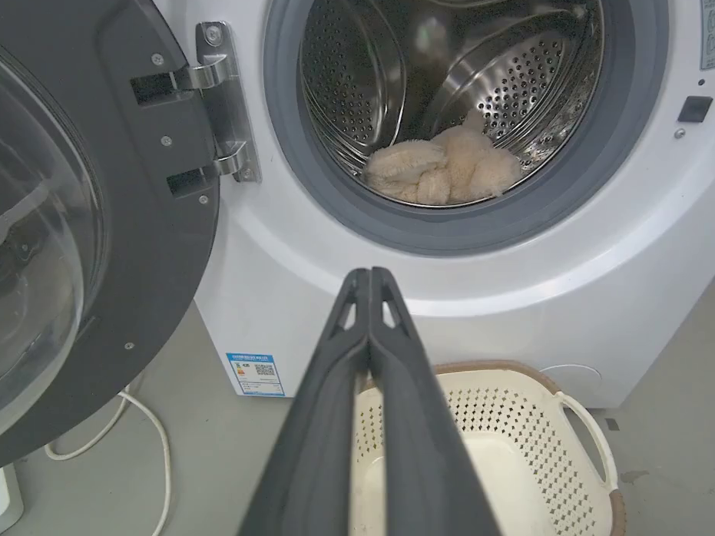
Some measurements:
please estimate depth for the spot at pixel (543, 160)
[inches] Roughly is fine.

Roughly 18 inches

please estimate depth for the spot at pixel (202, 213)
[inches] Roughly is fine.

Roughly 14 inches

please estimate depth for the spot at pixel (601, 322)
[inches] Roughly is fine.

Roughly 18 inches

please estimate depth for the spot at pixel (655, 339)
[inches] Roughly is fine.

Roughly 18 inches

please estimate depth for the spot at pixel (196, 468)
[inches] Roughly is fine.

Roughly 23 inches

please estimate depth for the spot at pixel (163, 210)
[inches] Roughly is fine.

Roughly 13 inches

